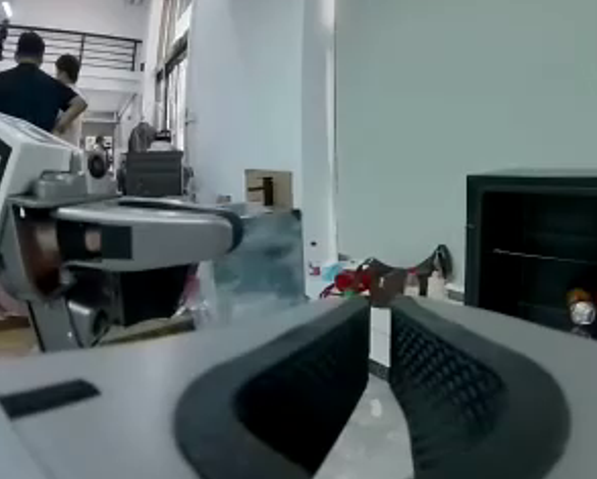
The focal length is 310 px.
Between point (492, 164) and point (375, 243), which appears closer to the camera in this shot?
point (492, 164)

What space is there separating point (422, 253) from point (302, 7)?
5.027 ft

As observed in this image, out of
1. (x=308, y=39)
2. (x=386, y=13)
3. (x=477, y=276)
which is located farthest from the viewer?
(x=308, y=39)

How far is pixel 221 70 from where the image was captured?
8.070 feet

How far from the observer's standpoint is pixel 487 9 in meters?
0.83

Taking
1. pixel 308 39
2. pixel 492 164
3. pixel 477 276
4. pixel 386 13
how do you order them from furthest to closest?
1. pixel 308 39
2. pixel 386 13
3. pixel 492 164
4. pixel 477 276

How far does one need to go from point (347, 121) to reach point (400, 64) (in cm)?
45.9

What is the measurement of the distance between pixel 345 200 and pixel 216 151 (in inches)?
57.79

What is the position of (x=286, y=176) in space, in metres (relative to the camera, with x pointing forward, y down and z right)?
(1.795, -0.363, -0.078)

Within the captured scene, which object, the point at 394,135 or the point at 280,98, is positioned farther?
the point at 280,98

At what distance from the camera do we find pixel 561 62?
681 millimetres

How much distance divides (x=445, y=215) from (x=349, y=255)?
0.67m

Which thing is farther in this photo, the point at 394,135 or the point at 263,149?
the point at 263,149

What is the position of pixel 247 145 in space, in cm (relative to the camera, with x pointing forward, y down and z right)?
(218.5, -65.8, -38.5)

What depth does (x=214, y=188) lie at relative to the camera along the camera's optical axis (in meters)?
2.81

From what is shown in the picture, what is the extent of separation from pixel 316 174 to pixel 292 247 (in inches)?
16.99

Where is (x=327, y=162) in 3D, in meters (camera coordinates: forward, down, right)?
(1.740, -0.443, 0.156)

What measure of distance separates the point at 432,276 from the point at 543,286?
56.0cm

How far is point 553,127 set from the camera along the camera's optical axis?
77.9cm

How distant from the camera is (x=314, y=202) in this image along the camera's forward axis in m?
1.75

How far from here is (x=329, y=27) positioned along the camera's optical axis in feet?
5.12

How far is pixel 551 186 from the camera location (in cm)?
42.1

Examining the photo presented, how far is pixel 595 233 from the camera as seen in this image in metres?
0.55
